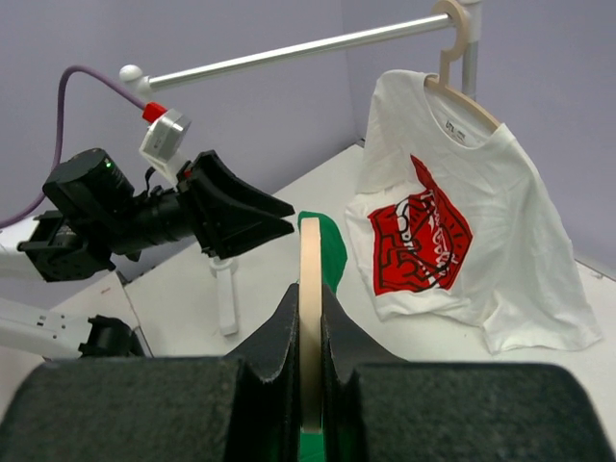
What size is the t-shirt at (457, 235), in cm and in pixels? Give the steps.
Real span ≈ 48.3 cm
Edges: (404, 71), (496, 351)
Apparent span = √((496 - 404)² + (351 - 71)²) = 295 px
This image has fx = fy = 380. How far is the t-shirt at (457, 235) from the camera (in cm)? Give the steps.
Distance = focal length × real span / apparent span = 380 × 48.3 / 295 = 62.2 cm
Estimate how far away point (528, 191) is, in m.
0.467
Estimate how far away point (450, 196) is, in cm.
61.7
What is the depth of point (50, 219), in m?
0.404
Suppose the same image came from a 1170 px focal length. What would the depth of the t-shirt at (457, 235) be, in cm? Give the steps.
Distance = focal length × real span / apparent span = 1170 × 48.3 / 295 = 191.6 cm
